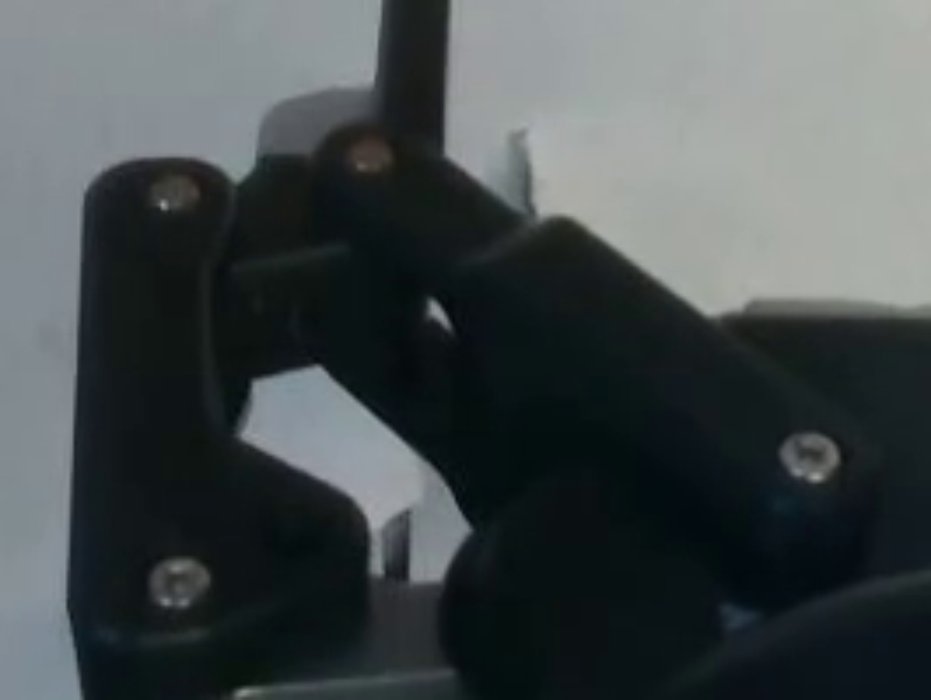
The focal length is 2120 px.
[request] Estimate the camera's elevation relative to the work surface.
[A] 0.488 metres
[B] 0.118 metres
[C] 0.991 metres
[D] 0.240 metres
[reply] A
